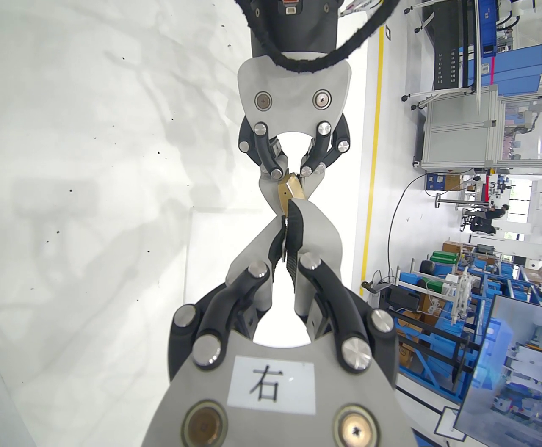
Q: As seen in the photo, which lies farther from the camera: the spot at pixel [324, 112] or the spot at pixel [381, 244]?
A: the spot at pixel [381, 244]
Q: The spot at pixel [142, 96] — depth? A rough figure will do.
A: approx. 20 cm
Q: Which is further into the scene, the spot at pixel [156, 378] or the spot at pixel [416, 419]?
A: the spot at pixel [416, 419]
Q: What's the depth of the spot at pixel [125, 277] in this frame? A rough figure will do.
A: approx. 22 cm
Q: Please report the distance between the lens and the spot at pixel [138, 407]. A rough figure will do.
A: approx. 23 cm
